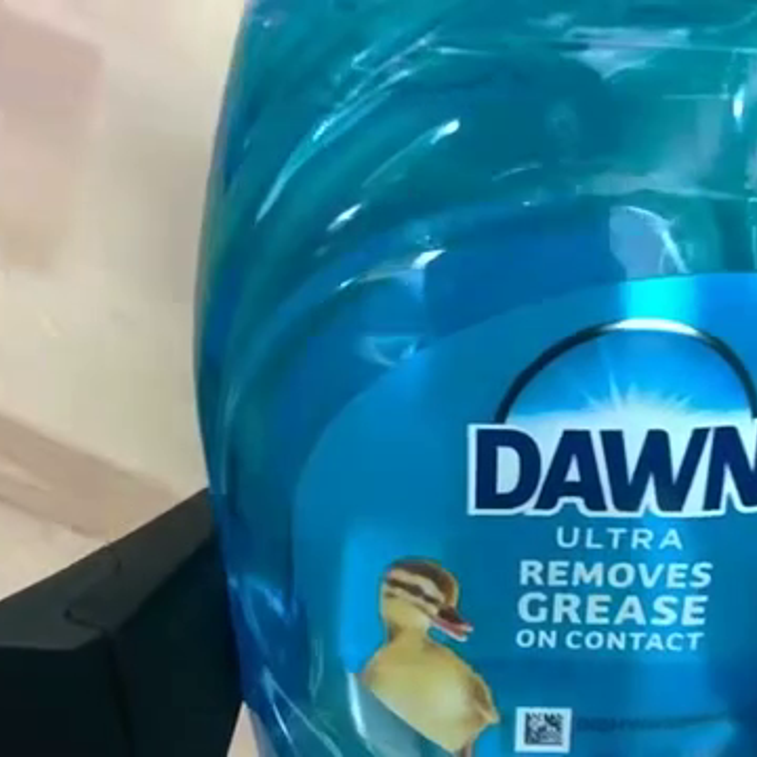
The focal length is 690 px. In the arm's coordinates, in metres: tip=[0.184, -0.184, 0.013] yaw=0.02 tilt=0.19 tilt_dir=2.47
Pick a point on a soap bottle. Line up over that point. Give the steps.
Soap bottle: at (528, 400)
Where the gripper would land: (503, 489)
Offset right in the picture ≈ 0.005 m
Offset up in the picture ≈ 0.026 m
Picture right, in the arm's axes = (cos(yaw), sin(yaw)) = (cos(0.02), sin(0.02)) = (1.000, 0.020)
Picture up, in the arm's axes = (-sin(yaw), cos(yaw)) = (-0.020, 1.000)
Move = offset right · picture right + offset up · picture up = 0.005 · (1.000, 0.020) + 0.026 · (-0.020, 1.000) = (0.004, 0.026) m
Target = tip + move = (0.184, -0.184) + (0.004, 0.026) = (0.188, -0.158) m
Length of the move = √(0.004² + 0.026²) = 0.026 m
Lined up already (within 0.02 m)? 0.026 ≥ 0.02, so no
